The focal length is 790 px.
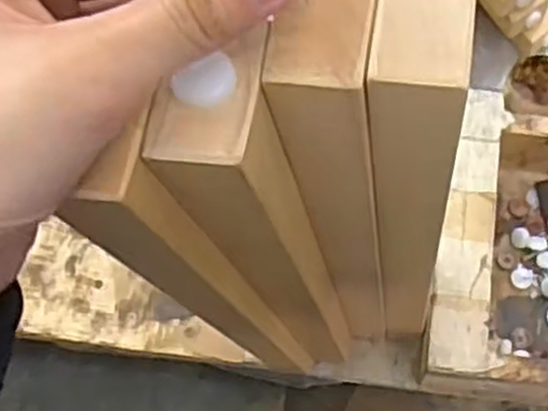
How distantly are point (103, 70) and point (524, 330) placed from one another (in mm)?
516

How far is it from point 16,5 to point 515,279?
52.8 cm

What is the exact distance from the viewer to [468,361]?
0.559 meters

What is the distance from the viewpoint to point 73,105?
0.179 m

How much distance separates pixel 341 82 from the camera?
0.205 m

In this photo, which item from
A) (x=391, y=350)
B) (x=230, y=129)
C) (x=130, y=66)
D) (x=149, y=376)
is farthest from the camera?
(x=149, y=376)

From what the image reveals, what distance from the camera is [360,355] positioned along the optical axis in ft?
2.086

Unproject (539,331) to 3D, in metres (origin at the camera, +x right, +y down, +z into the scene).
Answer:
(0.216, 0.103, 0.627)

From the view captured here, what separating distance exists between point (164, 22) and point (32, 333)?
0.535 metres

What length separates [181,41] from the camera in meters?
0.188

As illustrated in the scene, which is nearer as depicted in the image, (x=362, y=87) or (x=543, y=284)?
(x=362, y=87)

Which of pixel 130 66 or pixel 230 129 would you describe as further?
pixel 230 129

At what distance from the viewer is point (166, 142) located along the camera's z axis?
8.06 inches

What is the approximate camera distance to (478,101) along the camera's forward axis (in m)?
0.647

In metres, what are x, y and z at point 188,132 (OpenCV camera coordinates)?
(-0.021, -0.019, 0.206)

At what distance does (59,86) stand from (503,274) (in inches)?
20.86

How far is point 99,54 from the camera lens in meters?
0.179

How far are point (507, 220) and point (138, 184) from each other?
517mm

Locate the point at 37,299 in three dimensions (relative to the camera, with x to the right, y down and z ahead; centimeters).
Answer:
(-19.3, 7.8, 67.7)

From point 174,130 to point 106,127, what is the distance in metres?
0.024

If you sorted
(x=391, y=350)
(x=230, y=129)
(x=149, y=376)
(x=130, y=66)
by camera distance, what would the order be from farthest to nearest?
(x=149, y=376) → (x=391, y=350) → (x=230, y=129) → (x=130, y=66)

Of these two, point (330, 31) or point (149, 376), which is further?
point (149, 376)

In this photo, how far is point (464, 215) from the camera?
1.977ft
